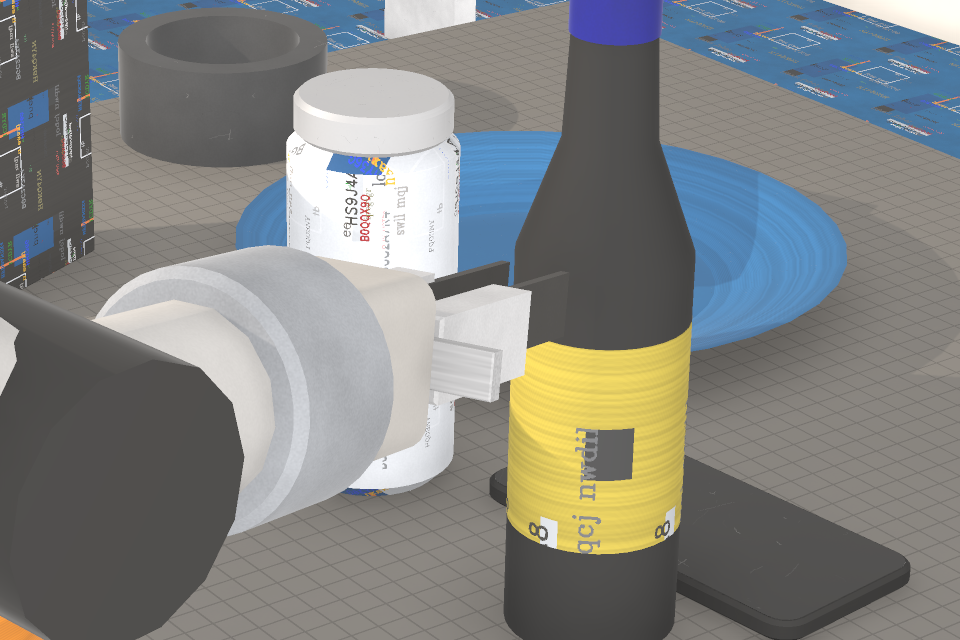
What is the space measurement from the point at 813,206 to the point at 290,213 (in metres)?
0.33

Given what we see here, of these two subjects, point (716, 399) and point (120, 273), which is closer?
point (716, 399)

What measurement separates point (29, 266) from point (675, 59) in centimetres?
44.8

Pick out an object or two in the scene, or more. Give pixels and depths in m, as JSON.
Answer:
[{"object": "bottle", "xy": [607, 357], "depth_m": 0.950}]

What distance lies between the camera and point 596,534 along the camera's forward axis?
0.98m

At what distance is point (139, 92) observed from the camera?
1.42m

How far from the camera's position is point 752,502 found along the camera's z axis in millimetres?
1086

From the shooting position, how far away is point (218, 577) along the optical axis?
104.1cm

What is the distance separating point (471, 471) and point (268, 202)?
0.787 feet

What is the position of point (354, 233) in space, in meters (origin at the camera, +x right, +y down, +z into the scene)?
(-0.045, -0.031, 1.052)

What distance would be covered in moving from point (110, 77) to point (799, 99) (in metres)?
2.59

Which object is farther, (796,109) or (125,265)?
(796,109)

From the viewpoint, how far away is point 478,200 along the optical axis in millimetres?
1364

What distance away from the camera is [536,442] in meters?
0.97

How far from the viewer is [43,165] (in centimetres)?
126.6

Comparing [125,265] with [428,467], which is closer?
[428,467]

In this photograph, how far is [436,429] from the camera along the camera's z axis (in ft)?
3.60

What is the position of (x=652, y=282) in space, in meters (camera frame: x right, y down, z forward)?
(0.056, -0.012, 0.943)
